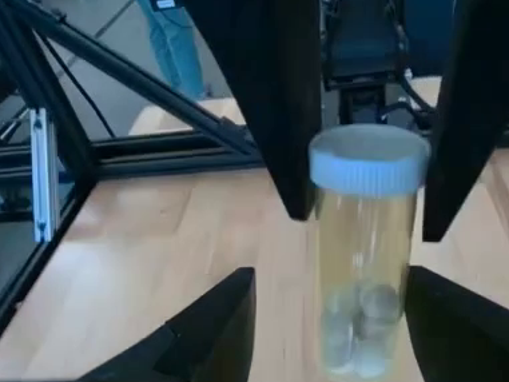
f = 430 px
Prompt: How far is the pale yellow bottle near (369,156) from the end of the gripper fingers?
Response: 36mm

